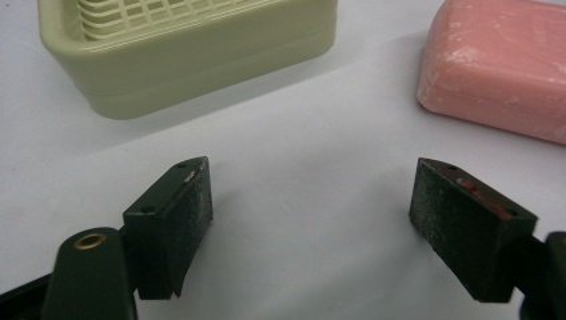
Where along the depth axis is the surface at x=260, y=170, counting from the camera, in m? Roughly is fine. 0.11 m
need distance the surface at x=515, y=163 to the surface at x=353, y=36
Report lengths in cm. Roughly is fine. 9 cm
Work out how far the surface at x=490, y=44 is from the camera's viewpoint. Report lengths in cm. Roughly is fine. 10 cm
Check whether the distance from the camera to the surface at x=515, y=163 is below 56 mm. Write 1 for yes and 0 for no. 0
